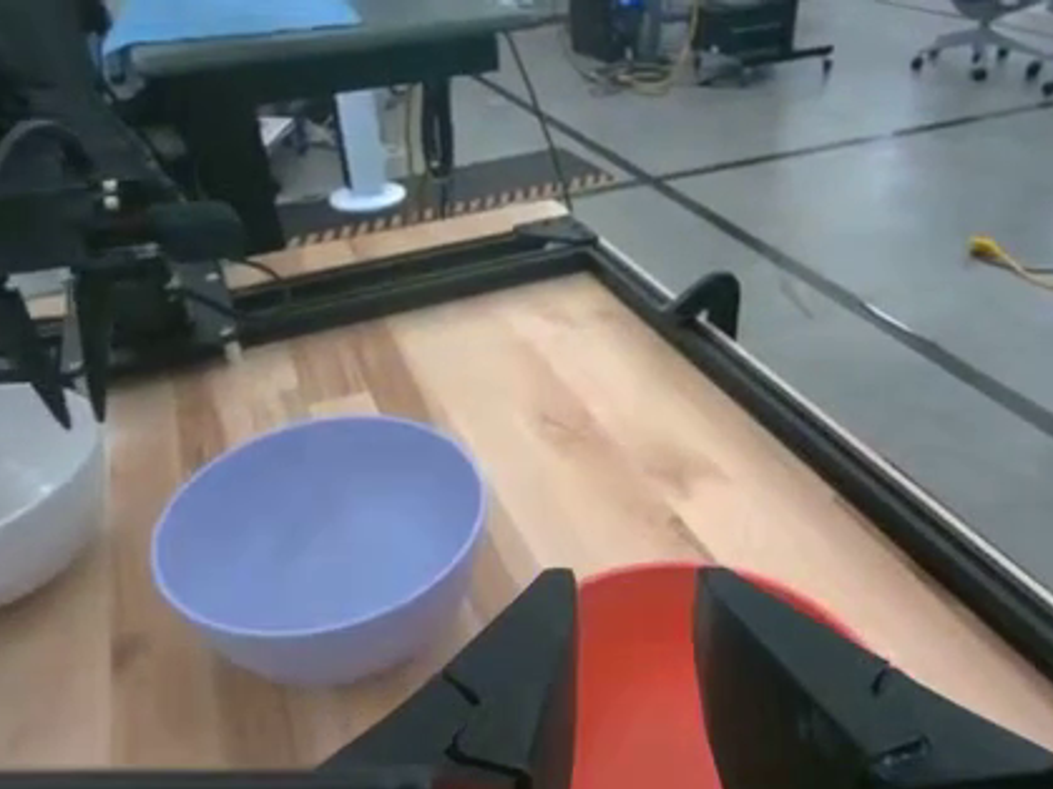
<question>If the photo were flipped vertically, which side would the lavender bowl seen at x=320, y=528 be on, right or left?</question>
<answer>left</answer>
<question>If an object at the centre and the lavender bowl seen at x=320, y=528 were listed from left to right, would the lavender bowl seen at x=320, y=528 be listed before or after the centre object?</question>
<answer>before</answer>
